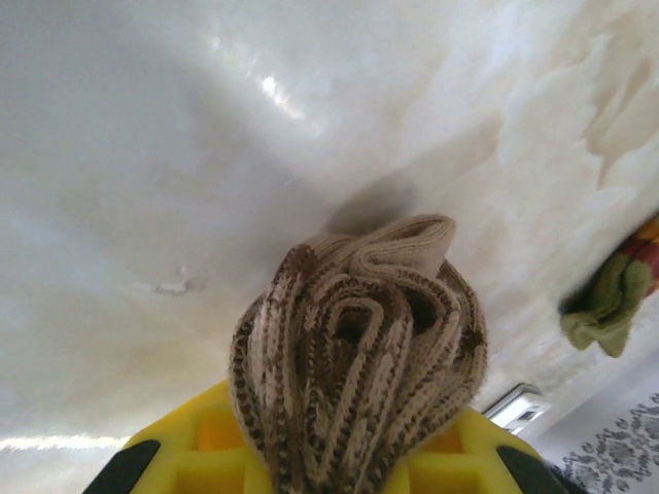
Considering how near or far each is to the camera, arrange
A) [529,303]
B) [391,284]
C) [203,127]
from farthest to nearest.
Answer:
[529,303] → [391,284] → [203,127]

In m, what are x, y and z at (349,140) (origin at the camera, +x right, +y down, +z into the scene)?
(0.005, -0.020, 0.073)

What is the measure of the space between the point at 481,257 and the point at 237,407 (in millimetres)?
91

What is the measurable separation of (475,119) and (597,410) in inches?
27.08

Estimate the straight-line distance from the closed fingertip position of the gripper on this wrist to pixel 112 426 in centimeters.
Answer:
5.2

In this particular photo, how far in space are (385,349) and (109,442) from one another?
0.077 meters

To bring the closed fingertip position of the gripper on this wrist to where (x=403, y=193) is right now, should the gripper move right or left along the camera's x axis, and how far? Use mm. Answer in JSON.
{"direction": "right", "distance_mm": 17}

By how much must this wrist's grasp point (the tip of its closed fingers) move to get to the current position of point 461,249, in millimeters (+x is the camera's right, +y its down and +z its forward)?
(39, -35, 23)

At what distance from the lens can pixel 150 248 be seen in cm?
6.8

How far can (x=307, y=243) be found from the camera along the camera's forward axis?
0.082 meters

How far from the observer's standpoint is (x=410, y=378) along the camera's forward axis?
0.228 ft

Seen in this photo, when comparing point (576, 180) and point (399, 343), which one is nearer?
point (399, 343)

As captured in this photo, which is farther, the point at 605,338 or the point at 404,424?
the point at 605,338

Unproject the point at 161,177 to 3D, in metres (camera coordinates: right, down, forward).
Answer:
(-0.024, -0.011, 0.061)

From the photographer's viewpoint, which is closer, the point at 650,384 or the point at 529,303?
the point at 529,303

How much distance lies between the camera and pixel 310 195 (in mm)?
77

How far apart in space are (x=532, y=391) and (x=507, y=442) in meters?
0.270

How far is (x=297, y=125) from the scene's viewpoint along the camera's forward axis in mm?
65

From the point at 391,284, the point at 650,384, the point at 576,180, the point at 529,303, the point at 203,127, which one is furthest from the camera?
the point at 650,384

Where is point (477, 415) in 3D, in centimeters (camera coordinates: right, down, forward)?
(2.8, 3.0, 7.3)

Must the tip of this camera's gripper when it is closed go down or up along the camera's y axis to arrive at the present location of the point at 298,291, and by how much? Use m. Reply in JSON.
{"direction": "up", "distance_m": 0.027}

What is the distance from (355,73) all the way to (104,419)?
92mm

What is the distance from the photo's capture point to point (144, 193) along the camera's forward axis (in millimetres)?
61

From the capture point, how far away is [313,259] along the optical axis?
7.9 cm

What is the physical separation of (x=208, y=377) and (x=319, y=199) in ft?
0.179

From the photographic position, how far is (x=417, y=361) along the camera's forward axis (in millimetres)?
72

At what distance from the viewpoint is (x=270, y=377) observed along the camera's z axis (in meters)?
0.067
